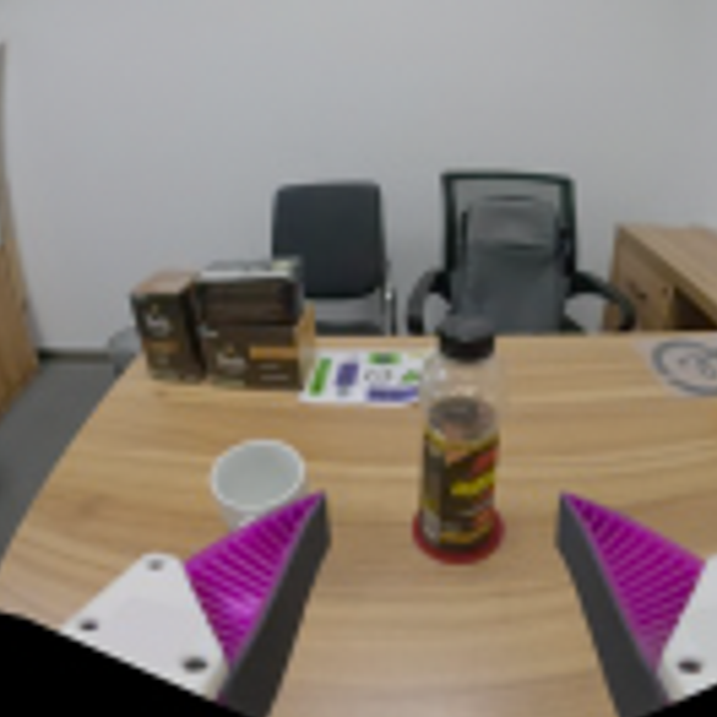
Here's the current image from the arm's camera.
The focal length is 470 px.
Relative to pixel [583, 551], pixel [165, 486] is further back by 0.42m.
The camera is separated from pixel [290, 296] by 0.60m.
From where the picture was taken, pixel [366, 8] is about 1.35m away.
